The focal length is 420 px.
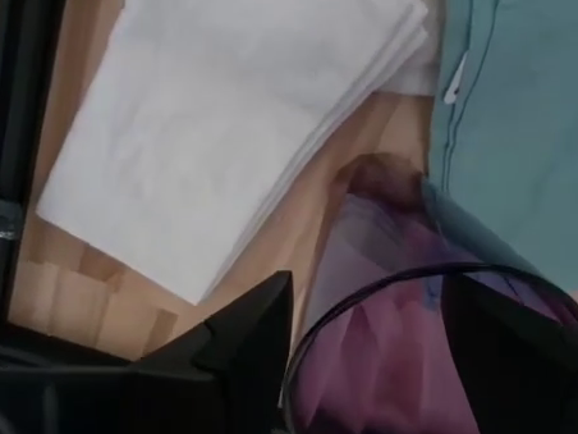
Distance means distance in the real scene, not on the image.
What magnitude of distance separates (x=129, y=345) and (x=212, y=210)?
0.135 metres

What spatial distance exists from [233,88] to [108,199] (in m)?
0.105

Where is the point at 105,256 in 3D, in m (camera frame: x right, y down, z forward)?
(-0.119, 0.026, 0.287)

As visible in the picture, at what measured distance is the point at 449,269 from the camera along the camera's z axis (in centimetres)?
9.6

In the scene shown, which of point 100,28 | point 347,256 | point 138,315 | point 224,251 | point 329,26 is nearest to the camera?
point 347,256

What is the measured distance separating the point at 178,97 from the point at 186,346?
7.41 inches

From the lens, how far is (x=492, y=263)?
98mm

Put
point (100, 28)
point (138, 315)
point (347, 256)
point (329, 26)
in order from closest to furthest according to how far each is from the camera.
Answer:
point (347, 256) < point (329, 26) < point (100, 28) < point (138, 315)

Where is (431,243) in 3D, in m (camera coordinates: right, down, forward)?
(0.040, 0.007, 0.111)

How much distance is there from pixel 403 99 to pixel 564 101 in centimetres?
8.5

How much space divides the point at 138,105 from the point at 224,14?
7.3cm

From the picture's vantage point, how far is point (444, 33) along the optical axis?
6.90 inches

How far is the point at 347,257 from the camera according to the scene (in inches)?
4.81

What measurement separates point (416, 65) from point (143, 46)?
0.138 metres

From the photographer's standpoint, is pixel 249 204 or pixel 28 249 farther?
pixel 28 249

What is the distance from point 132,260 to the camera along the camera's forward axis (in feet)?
0.911

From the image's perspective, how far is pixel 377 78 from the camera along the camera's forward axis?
0.184 metres

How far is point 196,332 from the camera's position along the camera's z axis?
7.4cm

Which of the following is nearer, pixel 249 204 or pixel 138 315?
pixel 249 204

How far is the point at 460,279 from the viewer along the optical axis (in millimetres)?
93

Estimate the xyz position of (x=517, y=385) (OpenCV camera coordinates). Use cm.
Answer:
(3.9, 2.9, 6.7)

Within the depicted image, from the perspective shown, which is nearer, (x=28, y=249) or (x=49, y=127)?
(x=49, y=127)

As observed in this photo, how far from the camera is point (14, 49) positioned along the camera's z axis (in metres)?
0.227
